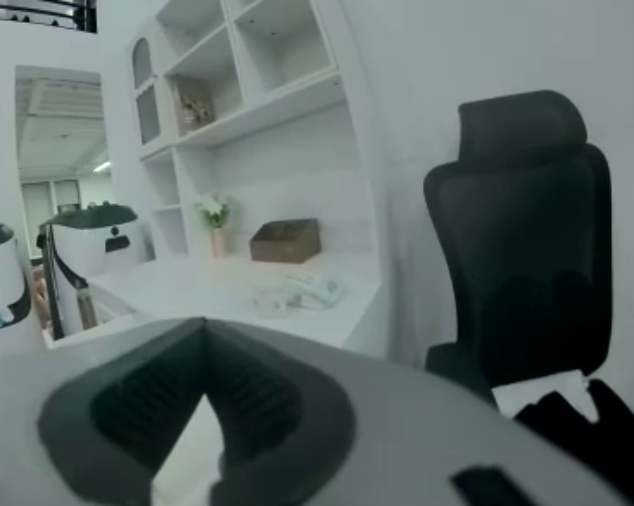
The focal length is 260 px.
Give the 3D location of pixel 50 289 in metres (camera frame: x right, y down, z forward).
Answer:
(-1.500, 0.316, 1.030)

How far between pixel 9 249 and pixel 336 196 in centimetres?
146.4

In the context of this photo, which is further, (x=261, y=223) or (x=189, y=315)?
(x=261, y=223)

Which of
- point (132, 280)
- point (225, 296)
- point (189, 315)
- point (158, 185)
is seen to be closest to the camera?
point (189, 315)

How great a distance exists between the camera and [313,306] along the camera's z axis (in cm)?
56.5

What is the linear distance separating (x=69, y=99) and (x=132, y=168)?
64.10 inches

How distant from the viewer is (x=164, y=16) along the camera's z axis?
2.279 feet

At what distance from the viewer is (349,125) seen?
81.4 cm

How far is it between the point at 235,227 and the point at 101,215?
79.1 cm

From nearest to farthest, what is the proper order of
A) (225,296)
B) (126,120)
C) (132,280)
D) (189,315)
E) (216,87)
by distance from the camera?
(189,315) < (225,296) < (132,280) < (216,87) < (126,120)

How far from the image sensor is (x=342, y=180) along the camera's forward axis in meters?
0.88

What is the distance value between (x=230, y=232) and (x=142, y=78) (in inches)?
32.94

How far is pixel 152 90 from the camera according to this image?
2.624 feet

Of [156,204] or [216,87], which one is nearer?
[216,87]

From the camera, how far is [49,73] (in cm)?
98.9

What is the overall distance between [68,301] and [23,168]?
4118 millimetres

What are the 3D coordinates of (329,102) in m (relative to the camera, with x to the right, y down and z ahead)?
(0.065, -0.466, 0.768)

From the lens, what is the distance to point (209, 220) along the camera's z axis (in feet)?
3.28

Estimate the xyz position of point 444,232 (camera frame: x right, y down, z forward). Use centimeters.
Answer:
(30.9, -4.0, 65.4)

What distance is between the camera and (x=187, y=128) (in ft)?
2.83

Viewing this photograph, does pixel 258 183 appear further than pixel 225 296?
Yes

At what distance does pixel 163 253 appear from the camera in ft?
3.61

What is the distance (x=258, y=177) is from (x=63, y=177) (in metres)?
4.74
